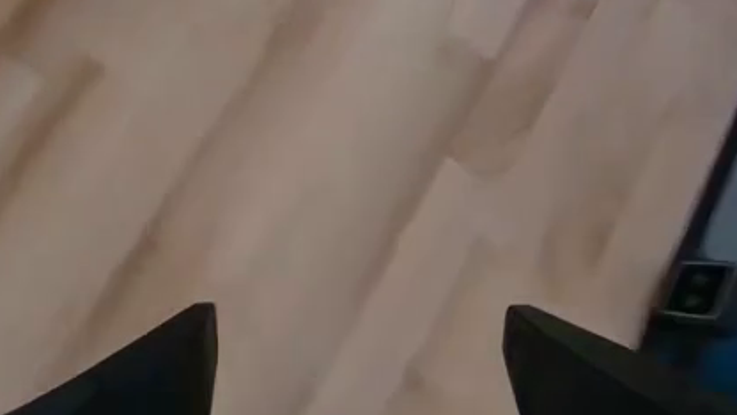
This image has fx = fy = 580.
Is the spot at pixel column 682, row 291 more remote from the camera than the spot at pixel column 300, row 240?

Yes

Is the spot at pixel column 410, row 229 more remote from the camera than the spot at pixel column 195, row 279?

Yes

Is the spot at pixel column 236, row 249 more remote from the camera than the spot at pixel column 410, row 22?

No

